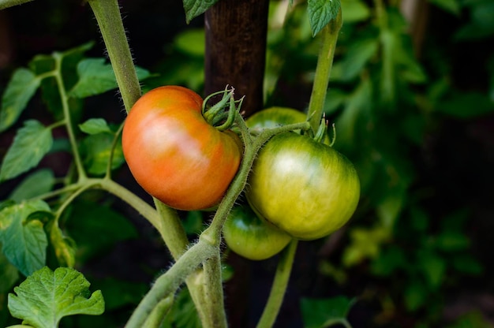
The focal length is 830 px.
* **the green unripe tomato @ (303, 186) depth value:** 0.505 metres
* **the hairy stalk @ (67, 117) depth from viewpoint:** 0.641 metres
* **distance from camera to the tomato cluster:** 0.480 metres
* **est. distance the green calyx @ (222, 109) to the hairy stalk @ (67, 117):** 0.197 metres
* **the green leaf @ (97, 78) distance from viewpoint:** 0.624 metres
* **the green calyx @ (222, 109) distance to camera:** 0.489 metres
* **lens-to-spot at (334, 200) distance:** 0.511 metres
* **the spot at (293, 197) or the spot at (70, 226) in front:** the spot at (293, 197)
